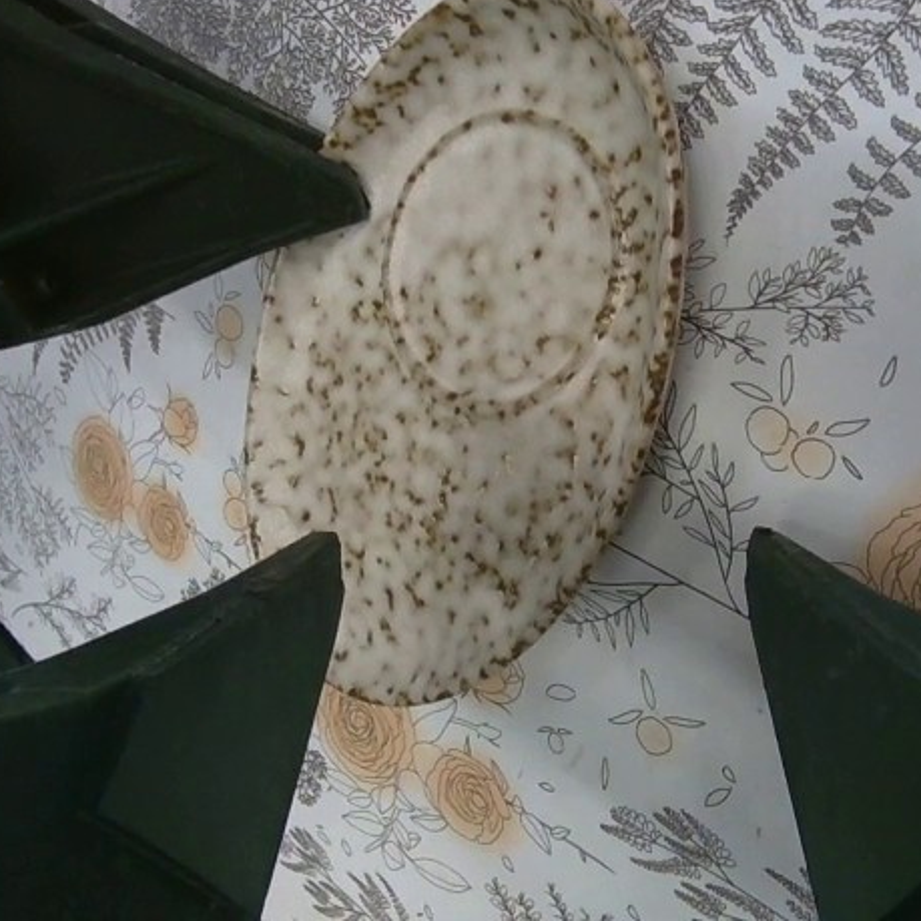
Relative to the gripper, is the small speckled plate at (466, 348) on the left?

Yes.

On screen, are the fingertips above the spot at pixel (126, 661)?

Yes.

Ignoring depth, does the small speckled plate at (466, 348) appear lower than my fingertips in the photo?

No.

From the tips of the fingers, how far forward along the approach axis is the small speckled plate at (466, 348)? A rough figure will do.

Close to 2 in.

